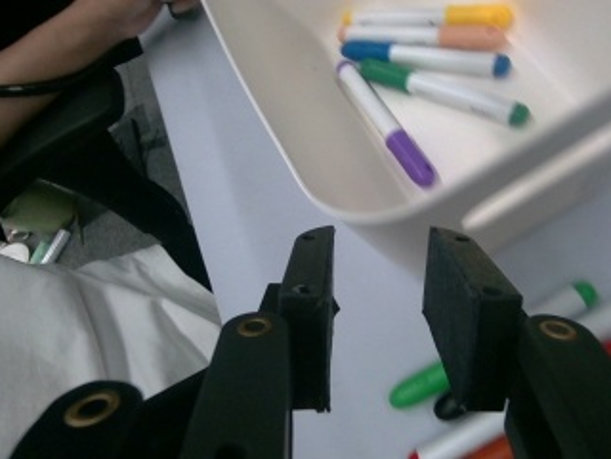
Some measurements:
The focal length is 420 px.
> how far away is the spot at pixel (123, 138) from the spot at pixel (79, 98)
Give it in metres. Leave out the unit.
1.174
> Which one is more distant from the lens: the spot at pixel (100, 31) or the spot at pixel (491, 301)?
spot at pixel (100, 31)
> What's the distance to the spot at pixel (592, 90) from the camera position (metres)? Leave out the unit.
0.249
